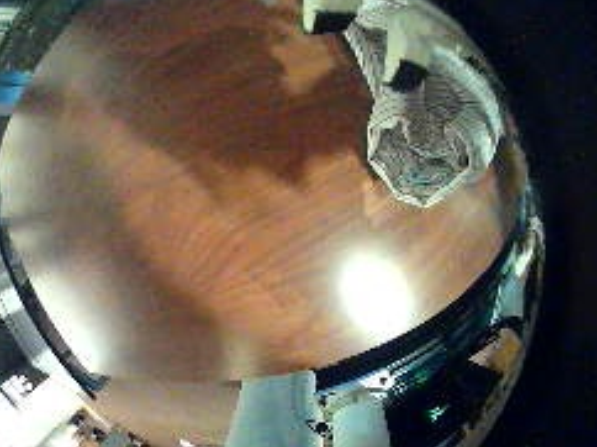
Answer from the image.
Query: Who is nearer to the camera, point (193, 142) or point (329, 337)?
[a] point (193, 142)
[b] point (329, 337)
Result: a
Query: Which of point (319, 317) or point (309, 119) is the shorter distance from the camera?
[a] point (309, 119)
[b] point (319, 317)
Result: a
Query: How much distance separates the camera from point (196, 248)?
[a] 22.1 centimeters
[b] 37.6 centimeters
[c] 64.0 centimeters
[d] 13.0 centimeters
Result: d
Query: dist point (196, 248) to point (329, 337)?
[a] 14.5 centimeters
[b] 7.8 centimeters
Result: a
